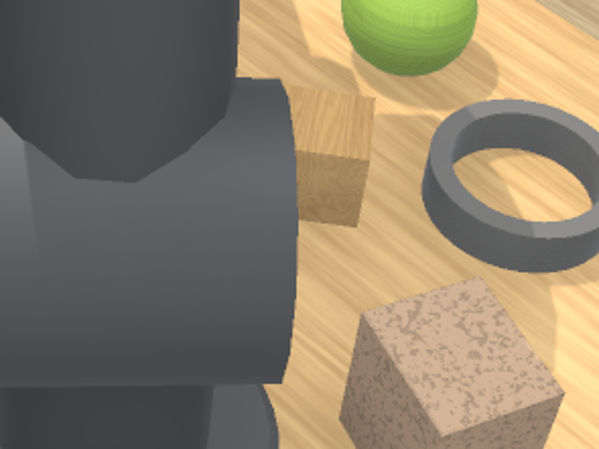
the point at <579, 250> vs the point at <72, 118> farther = point at <579, 250>
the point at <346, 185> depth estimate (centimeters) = 68
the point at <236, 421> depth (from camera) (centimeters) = 56
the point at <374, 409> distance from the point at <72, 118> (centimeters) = 21
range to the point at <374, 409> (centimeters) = 58
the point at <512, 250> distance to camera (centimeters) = 68
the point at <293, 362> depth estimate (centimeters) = 63
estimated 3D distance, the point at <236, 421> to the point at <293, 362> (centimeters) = 7
